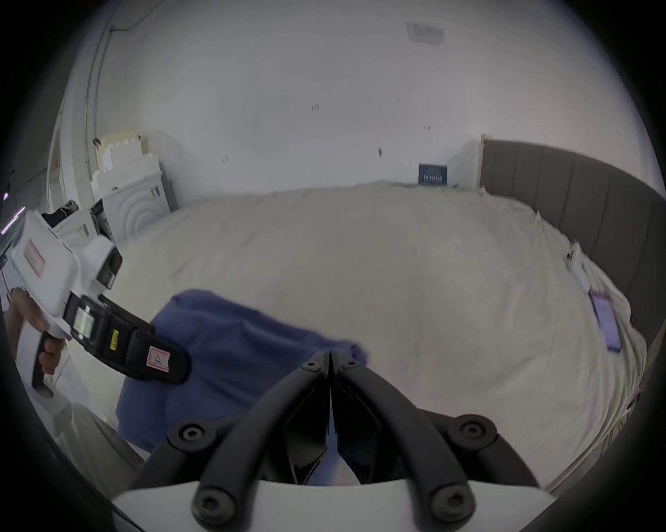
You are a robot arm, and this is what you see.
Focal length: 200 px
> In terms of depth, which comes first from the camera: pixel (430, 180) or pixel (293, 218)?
pixel (293, 218)
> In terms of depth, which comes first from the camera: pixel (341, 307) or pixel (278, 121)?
pixel (341, 307)
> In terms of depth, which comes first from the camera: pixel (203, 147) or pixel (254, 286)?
pixel (254, 286)
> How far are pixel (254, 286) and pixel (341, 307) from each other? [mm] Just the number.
152
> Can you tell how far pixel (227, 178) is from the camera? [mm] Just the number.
1124
